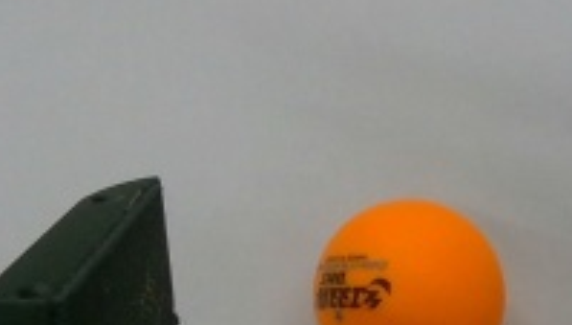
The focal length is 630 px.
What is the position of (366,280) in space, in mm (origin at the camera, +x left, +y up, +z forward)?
(-15, -22, 113)

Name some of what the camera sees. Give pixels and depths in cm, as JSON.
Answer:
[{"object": "ball", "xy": [409, 297], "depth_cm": 11.0}]

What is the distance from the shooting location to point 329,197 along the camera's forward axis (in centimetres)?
17.2

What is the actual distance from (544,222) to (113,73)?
149mm

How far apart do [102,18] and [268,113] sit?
0.086 metres

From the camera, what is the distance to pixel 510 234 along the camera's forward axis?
15.2 cm

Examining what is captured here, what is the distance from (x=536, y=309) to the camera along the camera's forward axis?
139 mm

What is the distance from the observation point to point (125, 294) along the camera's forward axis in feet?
0.276

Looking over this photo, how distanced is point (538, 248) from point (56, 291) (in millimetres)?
117

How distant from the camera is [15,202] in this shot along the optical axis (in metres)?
0.197

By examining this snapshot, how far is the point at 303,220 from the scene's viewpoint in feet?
0.556

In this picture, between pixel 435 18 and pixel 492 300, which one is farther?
pixel 435 18

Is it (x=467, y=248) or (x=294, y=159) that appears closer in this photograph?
(x=467, y=248)

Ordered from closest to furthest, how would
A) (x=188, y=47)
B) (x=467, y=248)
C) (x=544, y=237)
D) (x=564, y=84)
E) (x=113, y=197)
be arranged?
(x=113, y=197)
(x=467, y=248)
(x=544, y=237)
(x=564, y=84)
(x=188, y=47)

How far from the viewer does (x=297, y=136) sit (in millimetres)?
187

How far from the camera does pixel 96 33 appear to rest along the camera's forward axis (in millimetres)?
237

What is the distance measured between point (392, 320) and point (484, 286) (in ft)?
0.064

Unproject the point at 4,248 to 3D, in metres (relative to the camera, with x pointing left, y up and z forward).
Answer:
(0.081, -0.026, 0.187)
